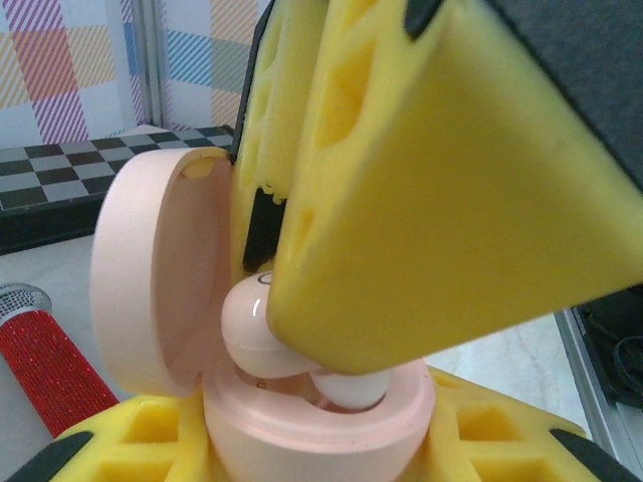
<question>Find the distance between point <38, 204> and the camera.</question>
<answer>Maybe 41.2 centimetres.</answer>
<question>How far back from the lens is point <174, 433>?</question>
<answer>It's about 6.7 centimetres away.</answer>
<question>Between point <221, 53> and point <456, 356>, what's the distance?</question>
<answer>Approximately 65.2 centimetres.</answer>
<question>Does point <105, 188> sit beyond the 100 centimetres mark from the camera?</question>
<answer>Nope.</answer>
